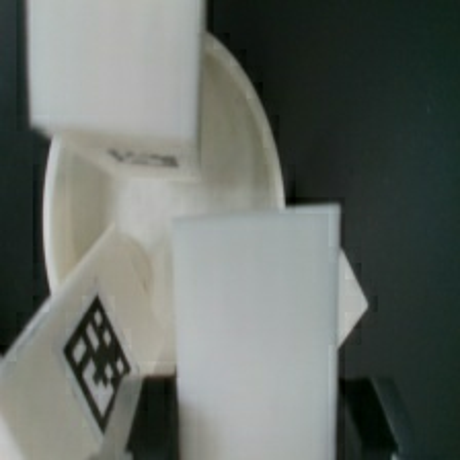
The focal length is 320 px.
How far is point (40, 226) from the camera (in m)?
0.16
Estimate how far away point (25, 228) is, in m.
0.16
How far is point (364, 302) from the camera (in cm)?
14.7
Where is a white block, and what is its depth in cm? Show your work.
Position in the image: (118, 81)
Edges: (29, 88), (198, 88)
Apparent size = 198 − 29 = 169 px
Real size ≈ 3.6 cm
Distance from the camera = focal length × real size ÷ apparent size = 320 × 3.6 ÷ 169 = 6.8 cm
